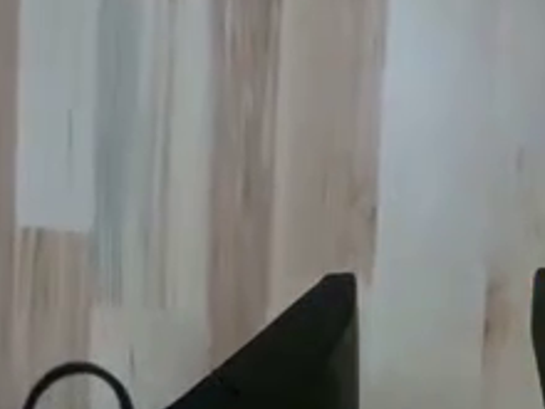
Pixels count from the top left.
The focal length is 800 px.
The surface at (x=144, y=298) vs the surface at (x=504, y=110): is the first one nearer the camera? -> No.
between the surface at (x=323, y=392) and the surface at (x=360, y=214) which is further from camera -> It would be the surface at (x=360, y=214).
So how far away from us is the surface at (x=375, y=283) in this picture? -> Looks like 0.311 m.
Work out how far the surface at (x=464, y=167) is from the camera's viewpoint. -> I'd say 0.291 m.
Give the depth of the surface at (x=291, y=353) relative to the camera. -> I'd estimate 0.080 m.
